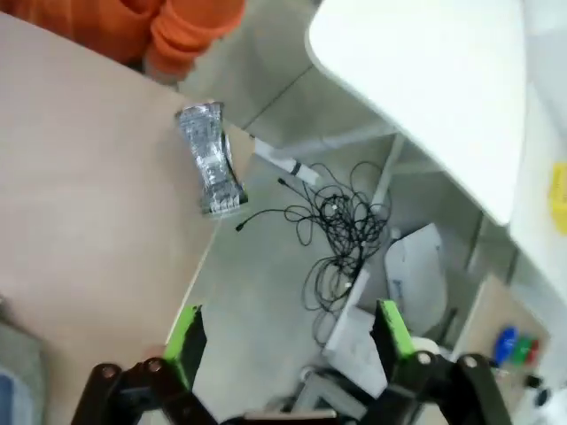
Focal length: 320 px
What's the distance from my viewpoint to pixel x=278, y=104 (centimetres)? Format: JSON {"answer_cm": 130.5}
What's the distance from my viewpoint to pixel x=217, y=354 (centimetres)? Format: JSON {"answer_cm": 123.6}
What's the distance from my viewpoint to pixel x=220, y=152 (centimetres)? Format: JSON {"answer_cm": 29.2}
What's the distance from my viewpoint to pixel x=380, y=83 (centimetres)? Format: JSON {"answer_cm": 42.1}
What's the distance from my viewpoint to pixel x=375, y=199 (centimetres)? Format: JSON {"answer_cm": 150.6}
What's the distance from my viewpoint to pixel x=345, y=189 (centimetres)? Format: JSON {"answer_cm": 143.6}
